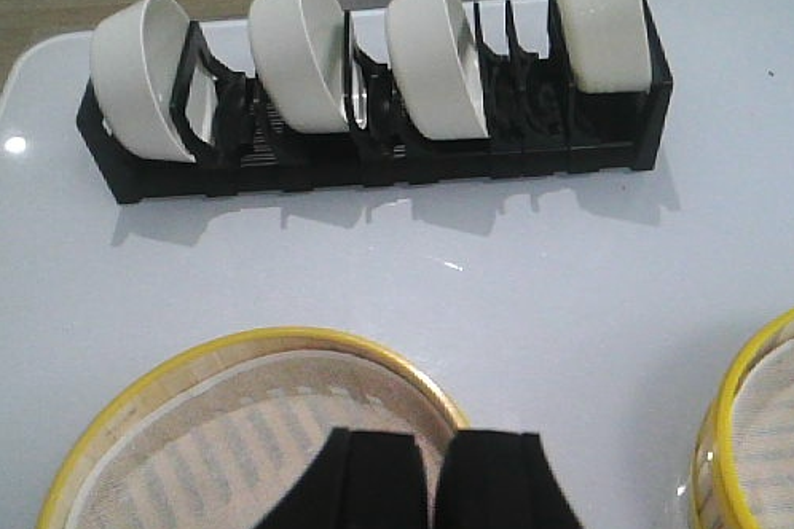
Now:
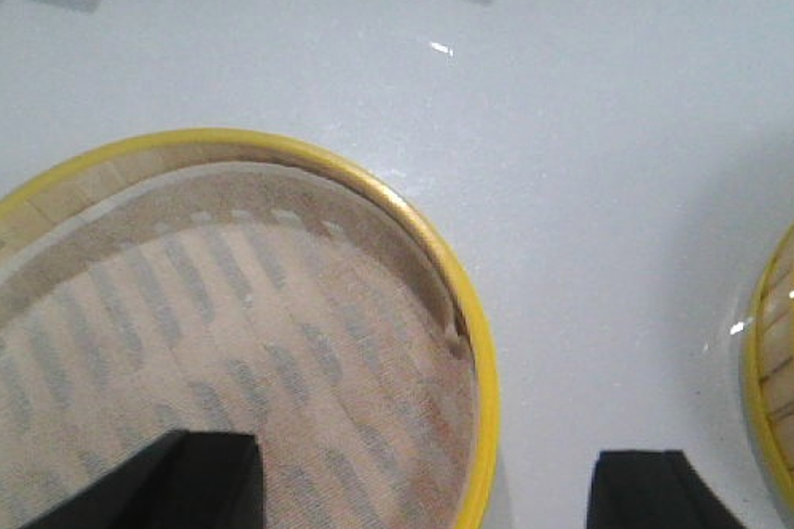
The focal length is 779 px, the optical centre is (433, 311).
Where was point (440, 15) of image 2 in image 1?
[451, 244]
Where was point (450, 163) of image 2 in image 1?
[460, 350]
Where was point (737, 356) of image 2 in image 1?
[683, 495]
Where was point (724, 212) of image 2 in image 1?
[669, 385]
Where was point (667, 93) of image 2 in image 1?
[622, 298]
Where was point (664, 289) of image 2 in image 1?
[625, 443]
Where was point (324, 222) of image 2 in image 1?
[366, 394]
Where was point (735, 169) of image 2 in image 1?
[676, 353]
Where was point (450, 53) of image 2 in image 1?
[460, 269]
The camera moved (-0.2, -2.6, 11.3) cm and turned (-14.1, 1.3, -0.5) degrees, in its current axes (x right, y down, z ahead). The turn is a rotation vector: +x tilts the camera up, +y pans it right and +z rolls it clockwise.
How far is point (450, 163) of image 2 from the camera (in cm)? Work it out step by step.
Match in image 1: (460, 350)
Lens distortion: small
Without the rotation = (460, 350) rotated by (14.1, -1.3, 0.5) degrees = (443, 156)
Disparity in x = 443 - 450 = -7 px, too small to triangulate
Depth by eye ~ 37.6 cm
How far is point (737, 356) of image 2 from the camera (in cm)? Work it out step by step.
Match in image 1: (683, 495)
Lens distortion: small
Without the rotation = (683, 495) rotated by (14.1, -1.3, 0.5) degrees = (656, 301)
Disparity in x = 656 - 737 = -81 px
Pixels from centre = 656 - 433 = 223 px
Depth = (focal length * move right - pixels from centre * move ahead) / disparity = (779 * (-0.2) - 223 * 11.3) / (-81) = (-155.8 - 2519.9) / (-81) = -2675.7 / (-81) = 33.0 cm
